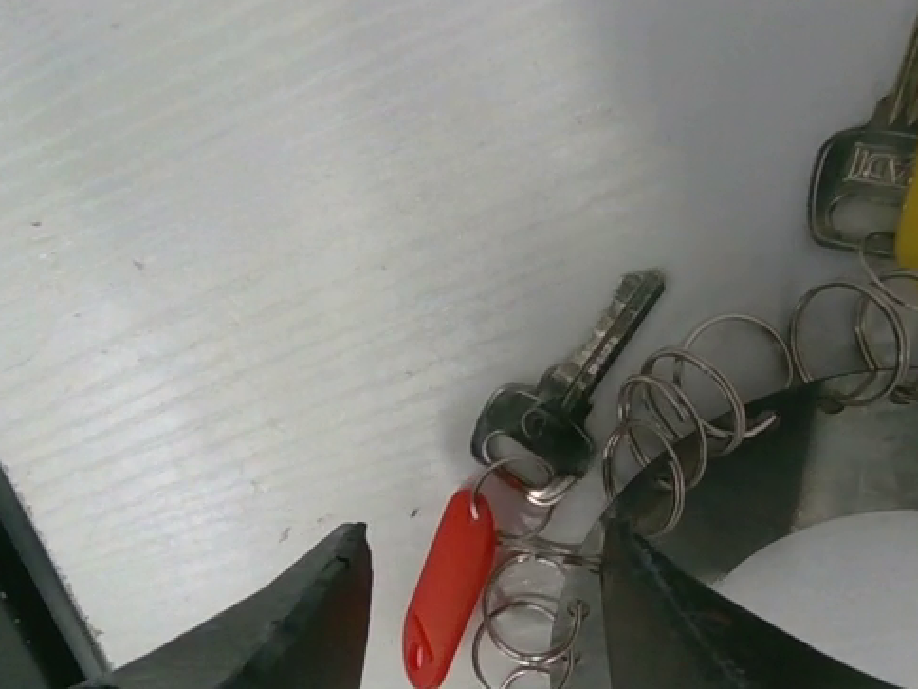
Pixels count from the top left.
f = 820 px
Q: After mirroring the image left-to-right, would the bare silver key blade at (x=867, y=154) sit to the right or left of the red-tagged key at (x=459, y=558)?
A: left
Q: Were the red-tagged key at (x=459, y=558) swapped with the bare silver key blade, would the red-tagged key at (x=459, y=558) move toward the right side of the frame?
A: yes
